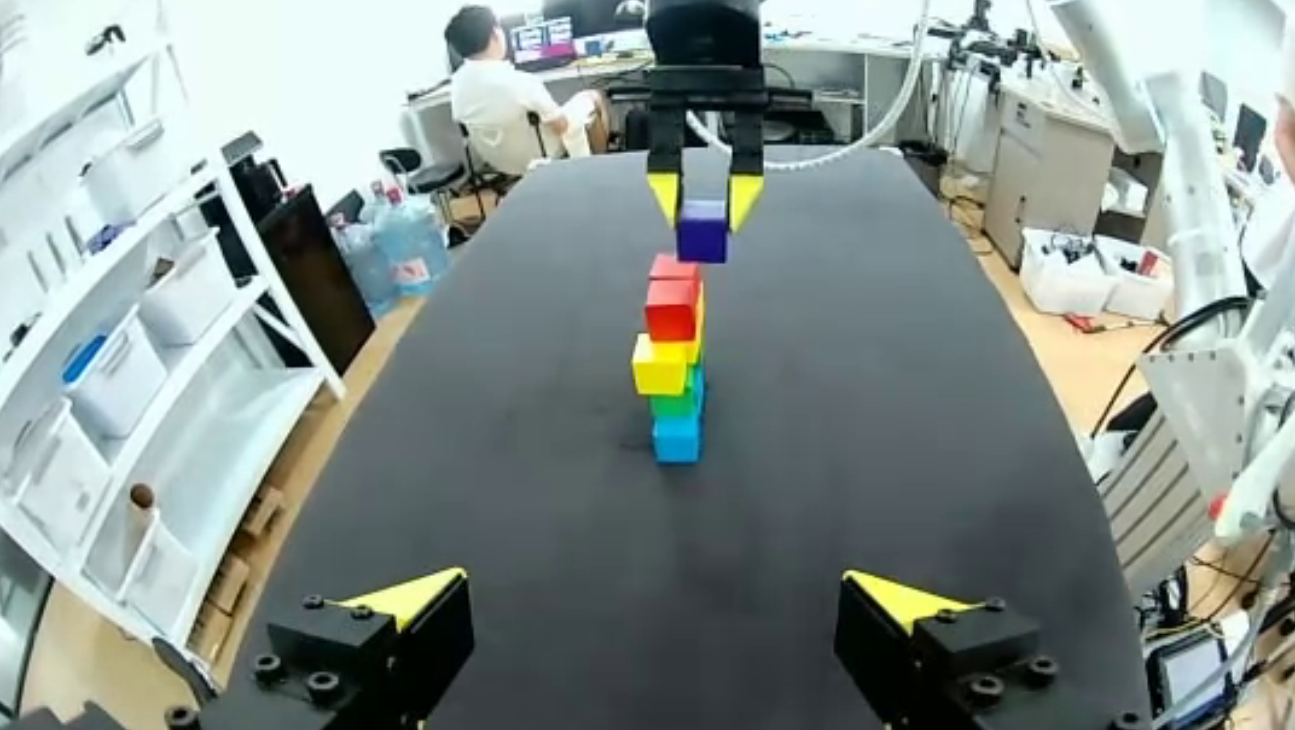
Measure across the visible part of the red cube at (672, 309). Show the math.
Actual span ≈ 4.0 cm
Opposite edges: (672, 281), (672, 342)
Span in the image = 342 − 281 = 61 px
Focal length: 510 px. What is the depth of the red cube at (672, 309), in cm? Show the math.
Depth = focal length × actual span / span in the image = 510 × 4.0 / 61 = 33.4 cm
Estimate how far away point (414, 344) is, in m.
0.527
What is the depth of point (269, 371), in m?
1.588
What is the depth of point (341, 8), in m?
1.764
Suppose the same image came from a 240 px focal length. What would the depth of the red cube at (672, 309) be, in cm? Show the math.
Depth = focal length × actual span / span in the image = 240 × 4.0 / 61 = 15.7 cm
